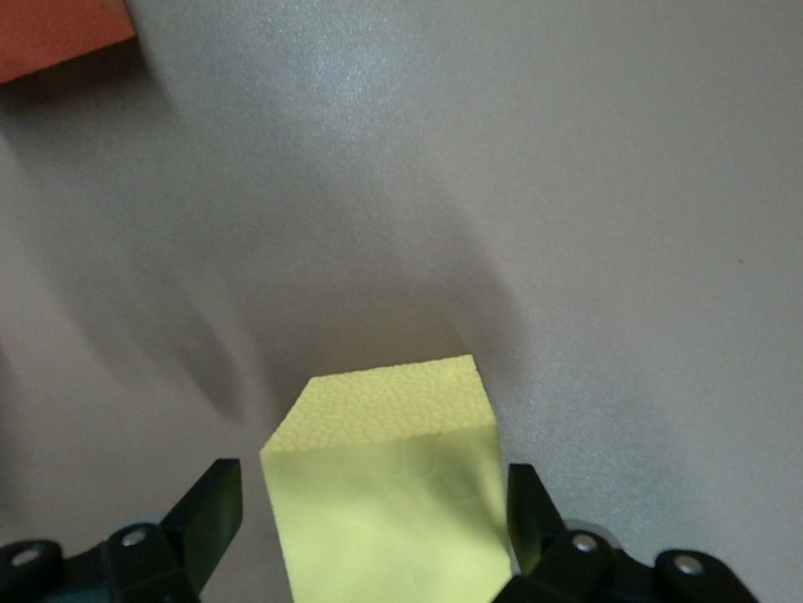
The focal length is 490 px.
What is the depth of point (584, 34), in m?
0.16
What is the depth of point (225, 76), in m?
0.17
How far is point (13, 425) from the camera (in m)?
0.19
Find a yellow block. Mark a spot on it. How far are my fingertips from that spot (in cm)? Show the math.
Where the fingertips would meet: pixel (374, 491), depth ≈ 16.4 cm
Yellow block: pixel (383, 465), depth ≈ 11.9 cm
Forward = object depth - fingertip depth = 11.9 - 16.4 = -4.5 cm
Right of the fingertips ≈ 0.5 cm
Down from the fingertips ≈ -2.4 cm
Distance = sqrt(forward^2 + right^2 + down^2) = sqrt((-4.5)^2 + 0.5^2 + (-2.4)^2) = 5.1 cm
